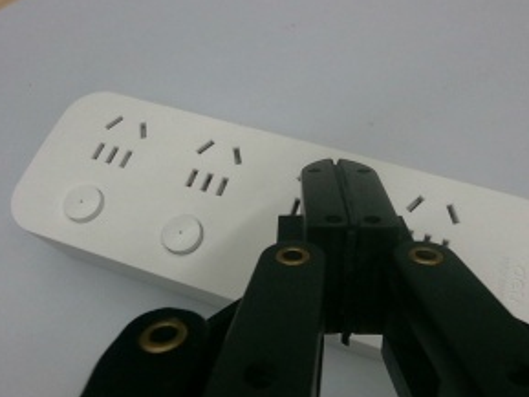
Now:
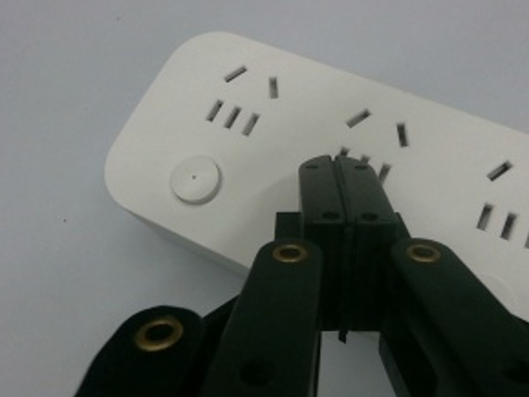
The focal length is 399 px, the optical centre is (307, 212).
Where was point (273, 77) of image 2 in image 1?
[143, 122]
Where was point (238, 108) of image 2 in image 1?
[116, 148]
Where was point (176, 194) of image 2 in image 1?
[68, 215]
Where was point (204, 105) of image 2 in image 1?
[90, 147]
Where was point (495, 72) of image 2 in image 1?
[328, 103]
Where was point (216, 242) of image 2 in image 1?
[100, 247]
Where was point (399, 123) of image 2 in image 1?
[235, 147]
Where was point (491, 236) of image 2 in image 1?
hidden
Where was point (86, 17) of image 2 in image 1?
[1, 85]
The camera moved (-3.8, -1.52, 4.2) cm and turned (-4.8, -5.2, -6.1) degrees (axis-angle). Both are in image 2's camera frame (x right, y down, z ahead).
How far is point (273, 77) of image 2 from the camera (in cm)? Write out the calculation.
Same point in image 1: (143, 122)
Lens distortion: small
Without the rotation = (143, 122) rotated by (4.8, 5.2, 6.1) degrees = (193, 75)
Shift in x = 193 - 273 = -80 px
Pixels from centre = 193 - 307 = -114 px
Depth = (focal length × move right - pixels from centre × move ahead) / shift = (399 × (-3.8) - (-114) × 4.2) / (-80) = (-1516.2 - (-478.8)) / (-80) = -1037.4 / (-80) = 13.0 cm
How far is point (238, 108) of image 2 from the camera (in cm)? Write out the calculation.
Same point in image 1: (116, 148)
Lens distortion: small
Without the rotation = (116, 148) rotated by (4.8, 5.2, 6.1) degrees = (165, 98)
Shift in x = 165 - 238 = -73 px
Pixels from centre = 165 - 307 = -142 px
Depth = (focal length × move right - pixels from centre × move ahead) / shift = (399 × (-3.8) - (-142) × 4.2) / (-73) = (-1516.2 - (-596.4)) / (-73) = -919.8 / (-73) = 12.6 cm
